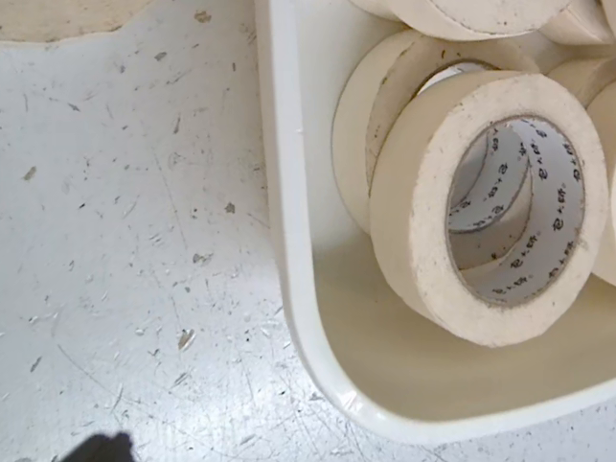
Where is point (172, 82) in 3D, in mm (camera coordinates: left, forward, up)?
(55, 286, 60)

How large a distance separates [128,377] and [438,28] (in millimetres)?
189

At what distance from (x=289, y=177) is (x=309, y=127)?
9.8 cm

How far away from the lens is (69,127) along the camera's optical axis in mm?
275

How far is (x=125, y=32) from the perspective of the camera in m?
0.274

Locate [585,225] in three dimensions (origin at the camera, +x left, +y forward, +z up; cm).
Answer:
(-13.2, 29.1, 0.1)

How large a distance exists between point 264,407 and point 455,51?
181 mm

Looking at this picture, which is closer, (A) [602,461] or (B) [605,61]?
(B) [605,61]

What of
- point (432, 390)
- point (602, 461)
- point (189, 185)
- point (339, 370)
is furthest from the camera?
point (602, 461)

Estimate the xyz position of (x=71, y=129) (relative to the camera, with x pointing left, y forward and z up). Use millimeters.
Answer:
(90, 276, 40)

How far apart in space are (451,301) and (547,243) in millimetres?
69

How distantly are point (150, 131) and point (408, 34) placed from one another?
0.393 ft

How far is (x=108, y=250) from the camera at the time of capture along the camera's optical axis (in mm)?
291

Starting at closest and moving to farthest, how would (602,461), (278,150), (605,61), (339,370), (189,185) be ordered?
1. (278,150)
2. (339,370)
3. (189,185)
4. (605,61)
5. (602,461)

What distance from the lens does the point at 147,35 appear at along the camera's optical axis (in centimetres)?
27.7

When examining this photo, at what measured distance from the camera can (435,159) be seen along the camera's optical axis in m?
0.255

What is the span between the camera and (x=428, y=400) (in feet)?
0.880

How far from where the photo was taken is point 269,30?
207mm

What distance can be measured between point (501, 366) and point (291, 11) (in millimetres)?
182

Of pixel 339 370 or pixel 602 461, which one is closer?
pixel 339 370

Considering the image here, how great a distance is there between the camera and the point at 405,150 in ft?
0.869

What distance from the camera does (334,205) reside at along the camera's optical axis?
0.322m

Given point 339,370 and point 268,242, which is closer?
point 339,370
